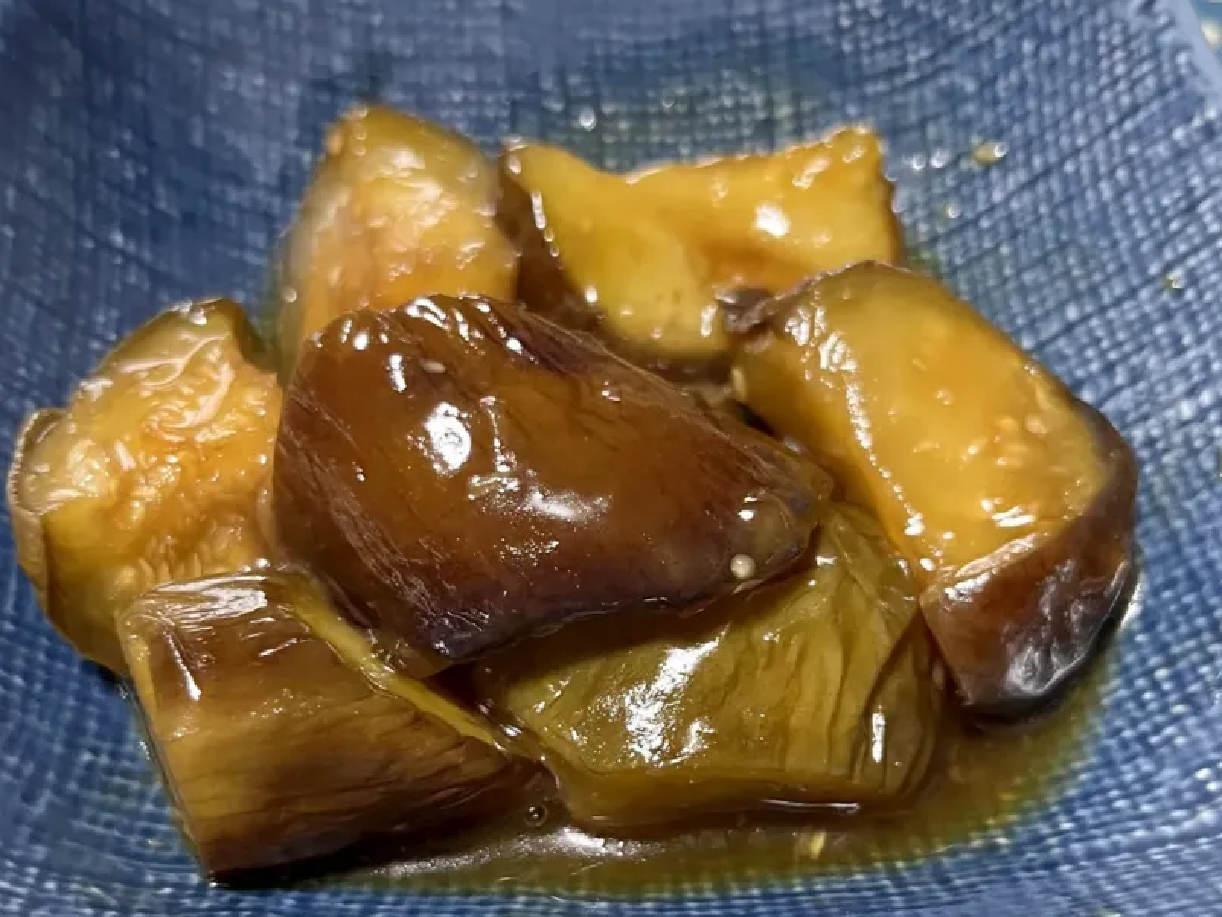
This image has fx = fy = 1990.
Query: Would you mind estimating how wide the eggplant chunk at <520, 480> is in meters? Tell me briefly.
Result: The estimated width of the eggplant chunk at <520, 480> is 0.031 m.
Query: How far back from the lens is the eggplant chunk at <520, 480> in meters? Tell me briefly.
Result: Measured from the camera, the eggplant chunk at <520, 480> is 0.181 m away.
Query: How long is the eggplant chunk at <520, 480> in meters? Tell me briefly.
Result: The physical length of the eggplant chunk at <520, 480> comes to roughly 0.050 m.
